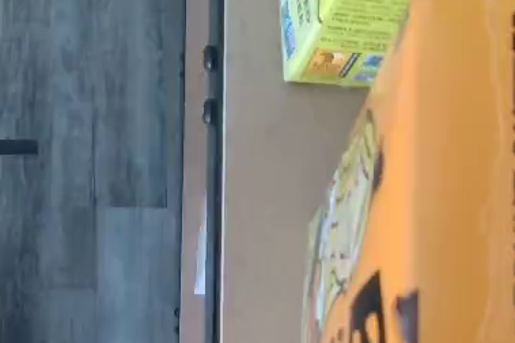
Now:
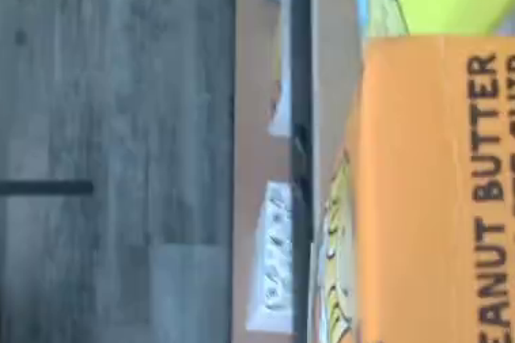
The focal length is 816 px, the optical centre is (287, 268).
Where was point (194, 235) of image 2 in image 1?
[144, 197]
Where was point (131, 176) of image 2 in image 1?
[76, 137]
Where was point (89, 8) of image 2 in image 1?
out of view
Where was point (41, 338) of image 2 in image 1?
out of view
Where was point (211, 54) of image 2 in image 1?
[161, 12]
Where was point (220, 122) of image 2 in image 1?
[171, 82]
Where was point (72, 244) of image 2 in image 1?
[15, 206]
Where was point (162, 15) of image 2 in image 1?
out of view
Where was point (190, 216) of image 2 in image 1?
[139, 178]
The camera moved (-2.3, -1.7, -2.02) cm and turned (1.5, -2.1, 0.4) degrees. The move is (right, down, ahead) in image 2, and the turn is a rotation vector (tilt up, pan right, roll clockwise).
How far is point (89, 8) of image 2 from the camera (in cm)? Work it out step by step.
Match in image 1: out of view, so can't triangulate
Depth ≈ 106.0 cm
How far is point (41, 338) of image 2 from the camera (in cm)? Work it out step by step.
Match in image 1: out of view, so can't triangulate
Depth ≈ 96.6 cm
